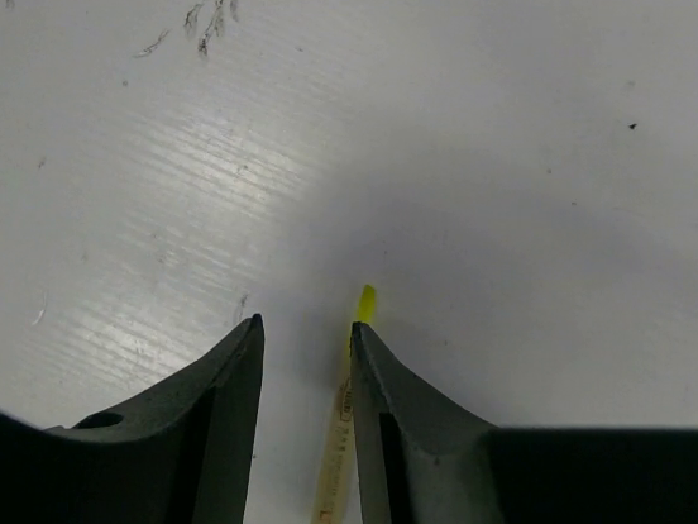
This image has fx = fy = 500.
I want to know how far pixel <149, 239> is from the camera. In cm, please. 18.4
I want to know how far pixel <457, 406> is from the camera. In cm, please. 8.9
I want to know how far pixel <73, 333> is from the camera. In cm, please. 18.5
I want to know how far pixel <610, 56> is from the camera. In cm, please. 18.9
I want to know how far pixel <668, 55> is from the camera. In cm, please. 19.0
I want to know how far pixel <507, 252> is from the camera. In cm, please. 19.4
